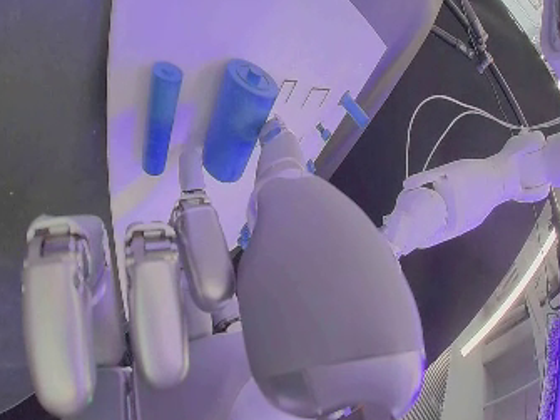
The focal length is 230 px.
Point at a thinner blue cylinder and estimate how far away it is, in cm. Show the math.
Location: (162, 116)
Opposite edges: (154, 175), (168, 62)
Apparent size = √((168 - 154)² + (175 - 62)²) = 114 px
Real size ≈ 5.0 cm
Distance from the camera = focal length × real size / apparent size = 230 × 5.0 / 114 = 10.1 cm
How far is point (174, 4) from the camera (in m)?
0.078
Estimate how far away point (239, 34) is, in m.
0.112
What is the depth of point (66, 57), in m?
0.063
